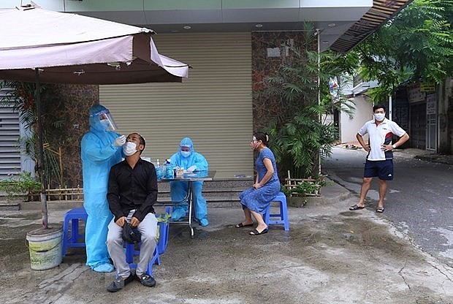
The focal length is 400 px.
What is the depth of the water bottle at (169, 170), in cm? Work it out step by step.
Edges: (169, 159), (170, 178)
Real size ≈ 26.5 cm
Size in the image = √((170 - 169)² + (178 - 159)²) = 19 px
Depth = focal length · real size / size in the image = 400 · 26.5 / 19 = 557.9 cm
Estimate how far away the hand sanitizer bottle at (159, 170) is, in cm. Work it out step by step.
Edges: (157, 159), (160, 179)
Real size ≈ 28.1 cm
Size in the image = √((160 - 157)² + (179 - 159)²) = 20 px
Depth = focal length · real size / size in the image = 400 · 28.1 / 20 = 562.0 cm
